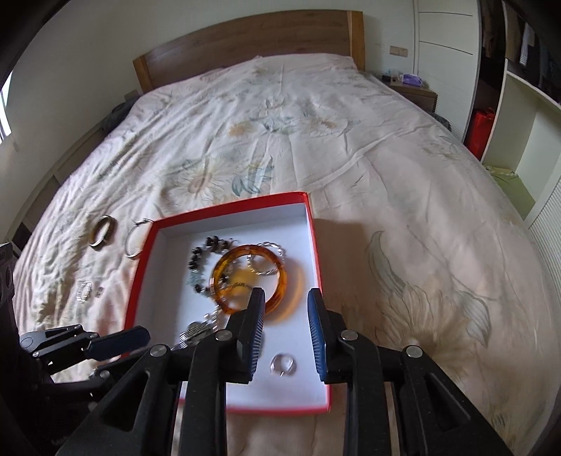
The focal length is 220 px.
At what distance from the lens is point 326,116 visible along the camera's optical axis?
45.7 centimetres

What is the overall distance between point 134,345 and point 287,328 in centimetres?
13.7

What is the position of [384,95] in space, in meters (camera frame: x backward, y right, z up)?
(-0.589, 0.351, 0.512)

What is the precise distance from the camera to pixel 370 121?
417 mm

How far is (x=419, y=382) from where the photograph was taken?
4.9 cm

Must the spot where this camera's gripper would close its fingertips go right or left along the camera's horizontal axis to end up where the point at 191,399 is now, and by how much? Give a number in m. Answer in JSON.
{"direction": "left", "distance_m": 0.028}

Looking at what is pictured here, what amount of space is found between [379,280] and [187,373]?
193 millimetres

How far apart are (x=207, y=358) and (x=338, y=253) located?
0.19 m

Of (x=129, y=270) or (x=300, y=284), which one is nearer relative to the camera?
(x=300, y=284)

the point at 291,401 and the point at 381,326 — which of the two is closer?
the point at 291,401

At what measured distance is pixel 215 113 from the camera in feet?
1.93

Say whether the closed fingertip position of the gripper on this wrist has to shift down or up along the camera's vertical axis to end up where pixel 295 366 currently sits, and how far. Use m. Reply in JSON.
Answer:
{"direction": "down", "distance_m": 0.076}

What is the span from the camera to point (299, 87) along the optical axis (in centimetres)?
70.8

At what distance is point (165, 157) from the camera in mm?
438

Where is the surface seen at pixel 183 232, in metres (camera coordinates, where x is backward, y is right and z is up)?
(-0.260, -0.133, 0.009)

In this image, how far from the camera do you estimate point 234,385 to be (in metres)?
0.16

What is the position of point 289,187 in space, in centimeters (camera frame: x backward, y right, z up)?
(-28.9, 0.6, 7.0)

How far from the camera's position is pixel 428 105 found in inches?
44.22

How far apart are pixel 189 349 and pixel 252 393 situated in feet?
0.41

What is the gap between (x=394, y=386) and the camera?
2.31 inches

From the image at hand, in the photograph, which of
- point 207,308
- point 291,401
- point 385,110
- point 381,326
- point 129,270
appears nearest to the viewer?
point 291,401

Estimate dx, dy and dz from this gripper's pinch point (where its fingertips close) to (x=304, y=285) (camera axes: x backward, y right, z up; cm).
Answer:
(-8.0, 1.7, -0.9)

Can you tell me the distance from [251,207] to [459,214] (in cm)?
27.3

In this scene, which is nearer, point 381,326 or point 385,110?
point 381,326

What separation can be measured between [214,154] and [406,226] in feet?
1.20

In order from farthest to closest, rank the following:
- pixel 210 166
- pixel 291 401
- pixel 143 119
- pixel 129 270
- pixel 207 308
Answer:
pixel 143 119, pixel 210 166, pixel 129 270, pixel 207 308, pixel 291 401

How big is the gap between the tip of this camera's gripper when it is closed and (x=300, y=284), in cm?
8.3
